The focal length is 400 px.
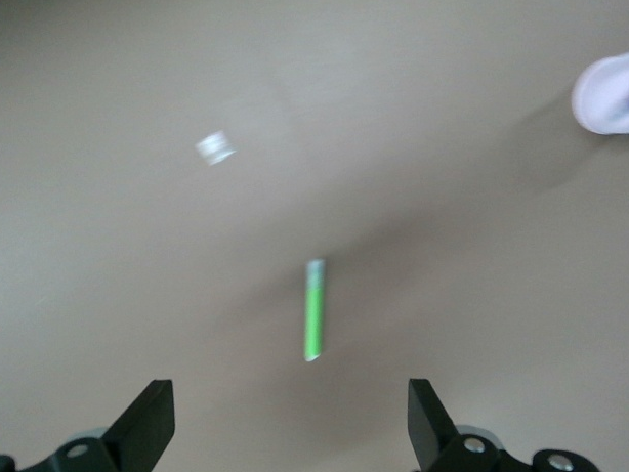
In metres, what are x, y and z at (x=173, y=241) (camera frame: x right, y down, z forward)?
(-0.173, 0.006, 0.489)

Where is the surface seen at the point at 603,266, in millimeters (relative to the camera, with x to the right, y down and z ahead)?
(362, 38, 490)

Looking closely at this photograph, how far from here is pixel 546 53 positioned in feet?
1.423

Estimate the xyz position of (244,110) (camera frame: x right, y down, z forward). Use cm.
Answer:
(-8.0, -14.3, 45.2)

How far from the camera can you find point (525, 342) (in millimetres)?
515

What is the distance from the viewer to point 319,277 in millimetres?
495

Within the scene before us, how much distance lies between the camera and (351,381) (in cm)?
53.1

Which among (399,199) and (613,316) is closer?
(399,199)

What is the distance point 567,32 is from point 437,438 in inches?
19.12

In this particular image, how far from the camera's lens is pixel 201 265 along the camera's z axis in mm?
496

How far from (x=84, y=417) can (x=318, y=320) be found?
35.9 cm

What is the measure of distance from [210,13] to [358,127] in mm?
202

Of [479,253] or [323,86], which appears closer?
[323,86]

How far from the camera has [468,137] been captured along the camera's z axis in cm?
45.6

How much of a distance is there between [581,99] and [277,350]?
0.468 m

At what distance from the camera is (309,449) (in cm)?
55.7

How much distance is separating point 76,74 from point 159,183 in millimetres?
149

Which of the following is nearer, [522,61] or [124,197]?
[522,61]

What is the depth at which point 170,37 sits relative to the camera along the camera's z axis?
17.13 inches

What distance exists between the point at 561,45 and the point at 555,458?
477 millimetres

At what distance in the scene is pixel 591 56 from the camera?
1.423 ft
